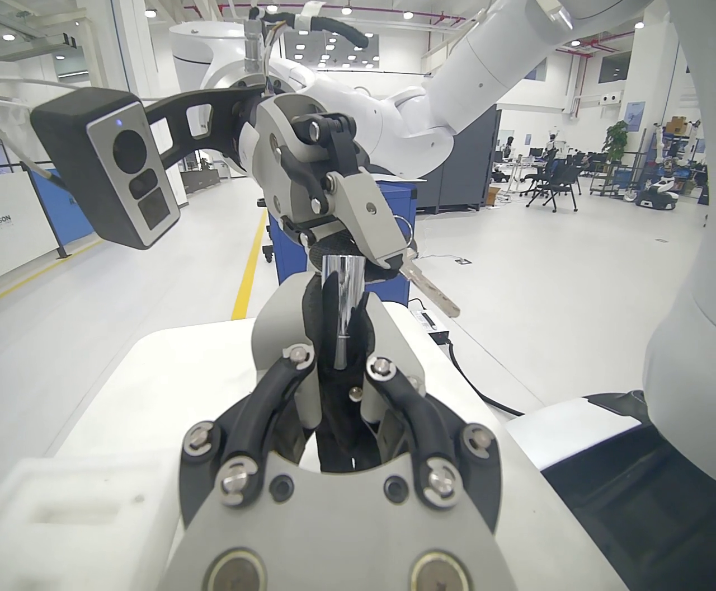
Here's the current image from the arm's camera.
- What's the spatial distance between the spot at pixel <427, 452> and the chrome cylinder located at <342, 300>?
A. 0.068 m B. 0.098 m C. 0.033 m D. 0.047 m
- A.
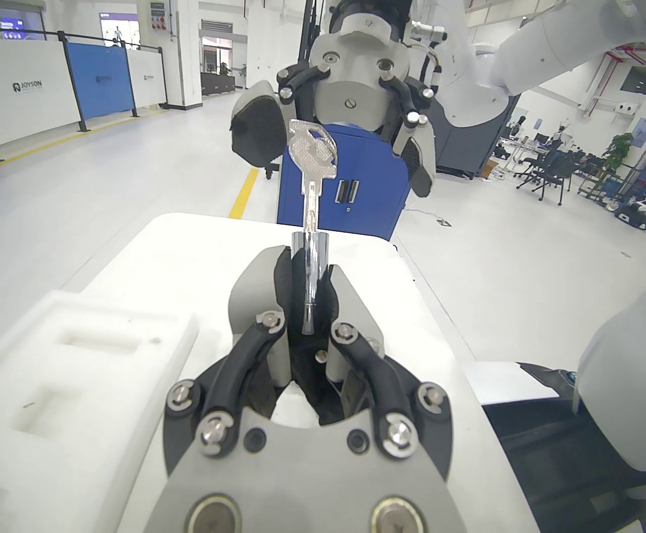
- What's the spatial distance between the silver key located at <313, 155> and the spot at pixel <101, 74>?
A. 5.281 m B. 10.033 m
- A.
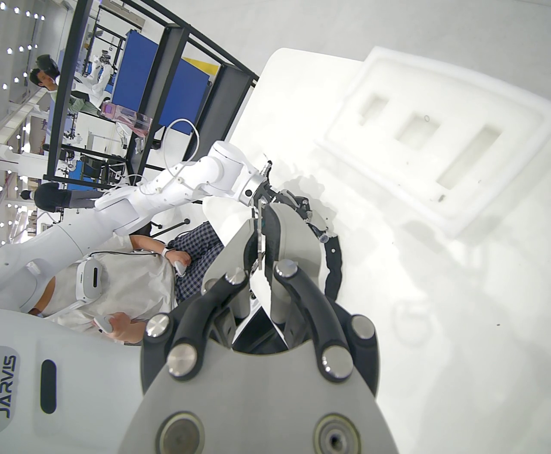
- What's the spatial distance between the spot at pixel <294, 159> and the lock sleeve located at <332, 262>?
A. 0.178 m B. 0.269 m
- B.
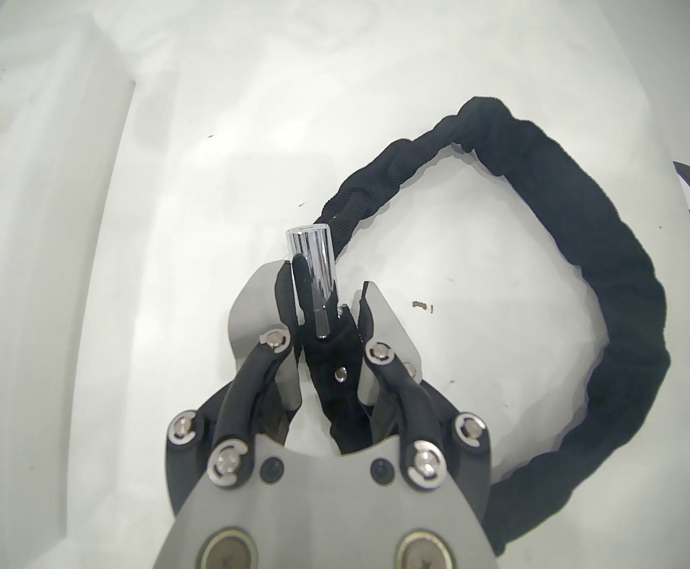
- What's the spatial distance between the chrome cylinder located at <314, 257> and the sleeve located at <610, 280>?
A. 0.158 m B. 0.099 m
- A.
